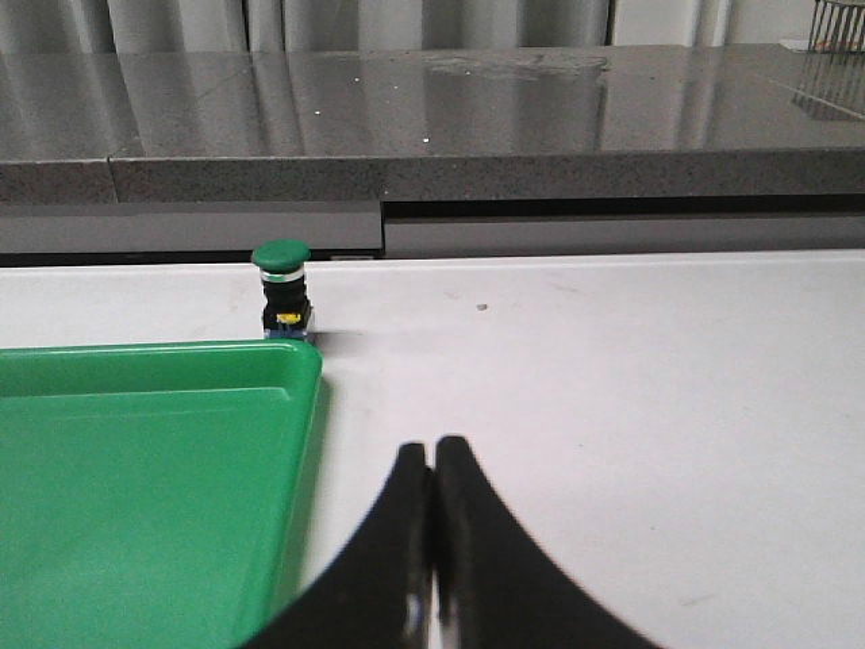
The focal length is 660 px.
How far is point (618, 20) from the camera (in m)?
1.067
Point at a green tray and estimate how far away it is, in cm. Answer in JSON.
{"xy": [152, 459], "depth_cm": 37.2}
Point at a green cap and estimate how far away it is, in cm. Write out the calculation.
Pixel: (284, 256)
Edges: (252, 256), (310, 256)
Size in pixels = 310 - 252 = 58 px
Real size: about 3.7 cm
Depth = focal length * real size / size in pixels = 660 * 3.7 / 58 = 42.1 cm
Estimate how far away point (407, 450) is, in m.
0.106
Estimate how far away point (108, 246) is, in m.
0.596
